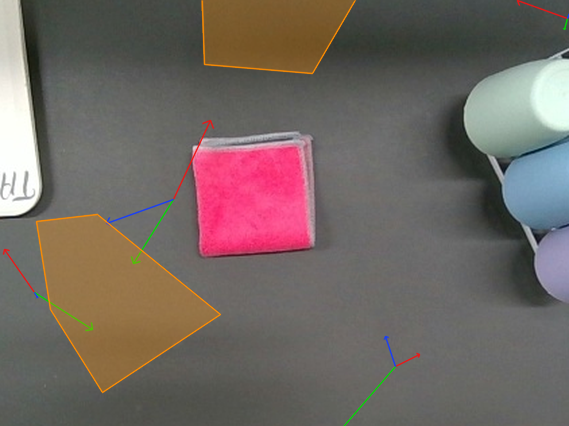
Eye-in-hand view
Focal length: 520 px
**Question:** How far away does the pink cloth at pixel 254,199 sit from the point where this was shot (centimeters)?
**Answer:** 54.0

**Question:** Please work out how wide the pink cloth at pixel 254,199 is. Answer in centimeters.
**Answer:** 12.3

